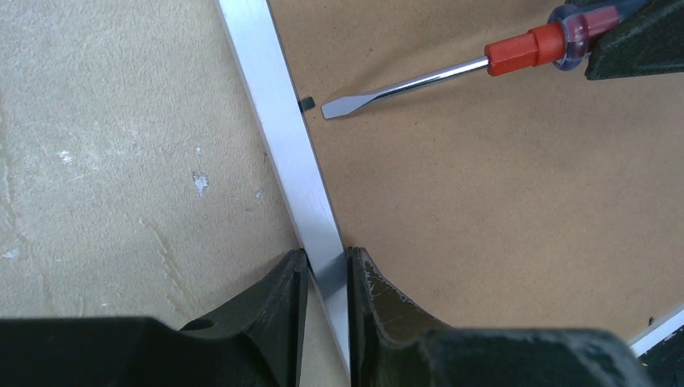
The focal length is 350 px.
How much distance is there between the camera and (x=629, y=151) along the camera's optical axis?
208 mm

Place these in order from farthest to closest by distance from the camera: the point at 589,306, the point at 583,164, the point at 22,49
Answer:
the point at 589,306, the point at 583,164, the point at 22,49

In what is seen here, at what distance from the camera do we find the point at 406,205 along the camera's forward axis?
0.159 m

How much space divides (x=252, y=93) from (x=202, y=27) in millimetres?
29

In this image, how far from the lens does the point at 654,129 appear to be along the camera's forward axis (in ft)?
0.697

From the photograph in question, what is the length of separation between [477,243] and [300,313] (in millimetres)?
113

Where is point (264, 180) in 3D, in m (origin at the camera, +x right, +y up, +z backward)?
(-0.034, 0.007, -0.141)

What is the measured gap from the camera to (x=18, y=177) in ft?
0.370

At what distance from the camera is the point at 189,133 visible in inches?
5.04

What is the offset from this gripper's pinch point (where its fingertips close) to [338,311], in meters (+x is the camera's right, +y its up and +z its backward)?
(0.004, -0.027, -0.009)

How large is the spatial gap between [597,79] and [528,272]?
121 mm

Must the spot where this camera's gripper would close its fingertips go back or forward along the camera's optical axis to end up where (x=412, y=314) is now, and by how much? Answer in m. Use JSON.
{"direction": "back", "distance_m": 0.068}

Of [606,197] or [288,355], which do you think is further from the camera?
[606,197]

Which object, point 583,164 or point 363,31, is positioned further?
point 583,164

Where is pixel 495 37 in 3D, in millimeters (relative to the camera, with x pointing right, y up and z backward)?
(68, 73, -157)

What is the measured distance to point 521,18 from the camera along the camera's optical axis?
6.33 inches

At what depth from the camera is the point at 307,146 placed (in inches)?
5.32

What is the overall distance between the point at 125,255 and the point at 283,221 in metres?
0.060

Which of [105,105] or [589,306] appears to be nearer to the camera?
[105,105]

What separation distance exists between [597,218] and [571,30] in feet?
0.491

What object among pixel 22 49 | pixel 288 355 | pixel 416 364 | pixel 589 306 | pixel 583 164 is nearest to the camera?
pixel 416 364

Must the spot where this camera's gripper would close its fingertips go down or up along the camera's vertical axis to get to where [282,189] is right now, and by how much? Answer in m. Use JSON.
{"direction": "up", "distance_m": 0.028}

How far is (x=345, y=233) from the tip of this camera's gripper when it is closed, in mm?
12

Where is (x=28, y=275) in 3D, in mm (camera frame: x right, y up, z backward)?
(-111, -27, -119)

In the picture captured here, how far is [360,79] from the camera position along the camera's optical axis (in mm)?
139

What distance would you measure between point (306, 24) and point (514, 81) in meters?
0.104

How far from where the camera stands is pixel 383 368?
4.7 cm
